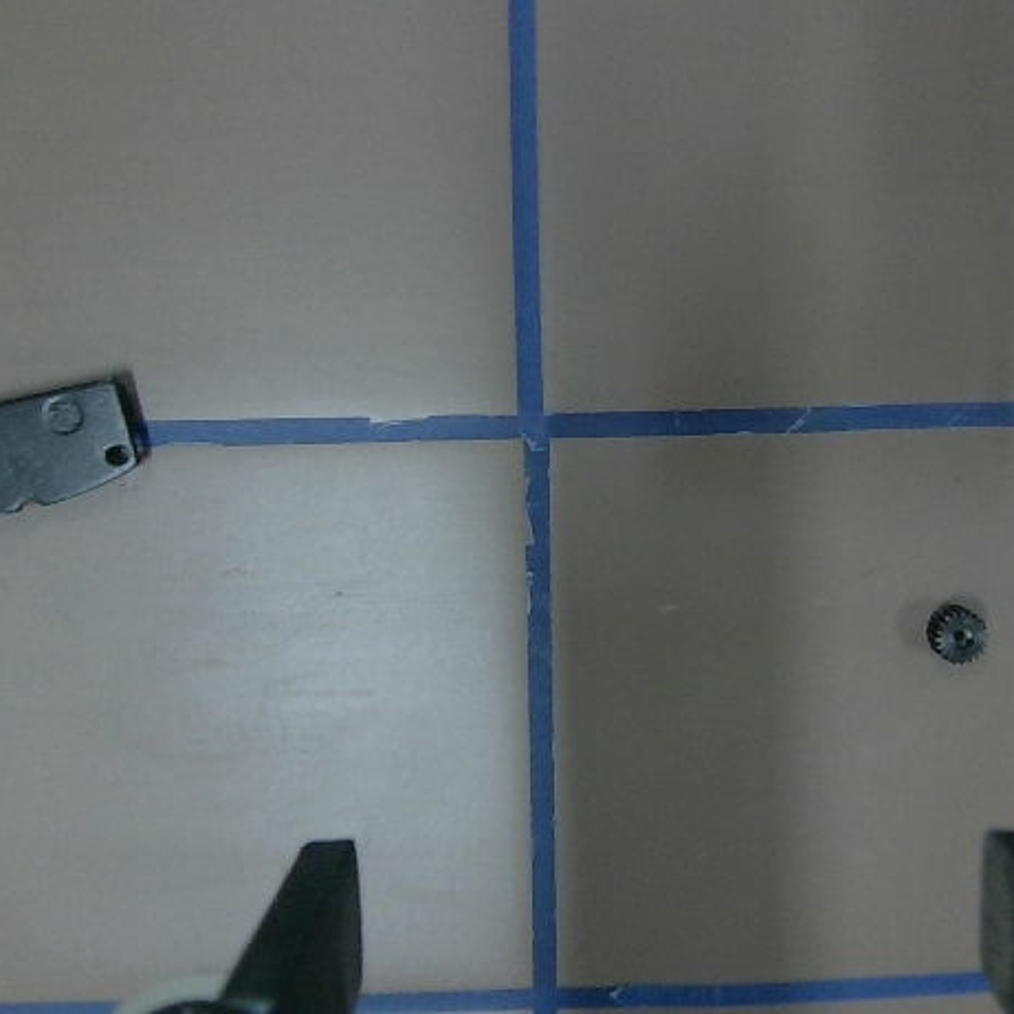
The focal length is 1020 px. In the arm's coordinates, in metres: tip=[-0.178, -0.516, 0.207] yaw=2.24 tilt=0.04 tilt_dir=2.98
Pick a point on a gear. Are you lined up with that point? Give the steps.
Gear: at (957, 630)
Where the gripper would land: (600, 584)
Offset right in the image ≈ 0.142 m
Offset up in the image ≈ -0.020 m
Image right, in the arm's axes = (cos(yaw), sin(yaw)) = (cos(2.24), sin(2.24)) = (-0.620, 0.784)
Image up, in the arm's axes = (-sin(yaw), cos(yaw)) = (-0.784, -0.620)
Move = offset right × image right + offset up × image up = 0.142 × (-0.620, 0.784) + (-0.020) × (-0.784, -0.620) = (-0.072, 0.124) m
Goal = tip + move = (-0.178, -0.516) + (-0.072, 0.124) = (-0.250, -0.392) m
Length of the move = √((-0.072)² + 0.124²) = 0.143 m
Lined up (within 0.02 m)? 0.143 ≥ 0.02, so no
